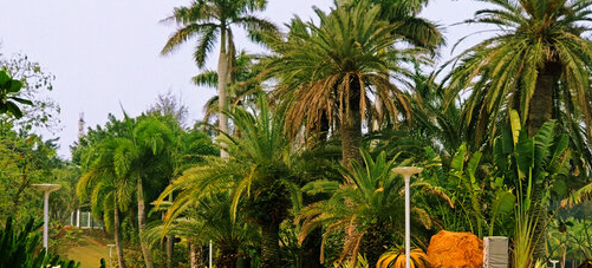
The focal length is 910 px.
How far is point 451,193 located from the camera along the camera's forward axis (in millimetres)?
26555

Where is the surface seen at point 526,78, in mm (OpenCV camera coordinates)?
(6702, -1620, 26230)

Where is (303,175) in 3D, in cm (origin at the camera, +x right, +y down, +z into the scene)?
(23, 133, 2913)

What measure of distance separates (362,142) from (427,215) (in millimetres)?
5262

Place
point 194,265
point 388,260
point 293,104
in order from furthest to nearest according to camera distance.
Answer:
1. point 194,265
2. point 293,104
3. point 388,260

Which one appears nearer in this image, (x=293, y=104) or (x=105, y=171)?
(x=293, y=104)

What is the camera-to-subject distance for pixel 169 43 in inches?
1758

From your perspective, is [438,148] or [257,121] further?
[438,148]

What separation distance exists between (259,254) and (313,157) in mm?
5654

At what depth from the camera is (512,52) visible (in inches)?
1067

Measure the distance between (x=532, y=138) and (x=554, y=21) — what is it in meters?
4.06

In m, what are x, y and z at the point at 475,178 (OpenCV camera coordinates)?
(5.13, 1.28, 25.73)

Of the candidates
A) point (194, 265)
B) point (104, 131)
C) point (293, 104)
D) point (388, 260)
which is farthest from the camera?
point (104, 131)

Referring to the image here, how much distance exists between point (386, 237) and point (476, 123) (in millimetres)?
7324

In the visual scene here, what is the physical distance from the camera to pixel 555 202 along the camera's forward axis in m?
31.7

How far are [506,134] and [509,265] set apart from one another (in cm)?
370

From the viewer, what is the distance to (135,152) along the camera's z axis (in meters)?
40.9

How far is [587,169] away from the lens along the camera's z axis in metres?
31.9

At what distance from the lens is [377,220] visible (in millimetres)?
25405

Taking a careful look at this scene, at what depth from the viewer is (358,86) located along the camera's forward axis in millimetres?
28123

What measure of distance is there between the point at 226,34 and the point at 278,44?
14502 millimetres

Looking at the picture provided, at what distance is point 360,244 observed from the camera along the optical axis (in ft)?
84.3

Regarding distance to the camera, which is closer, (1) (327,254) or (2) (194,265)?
(1) (327,254)
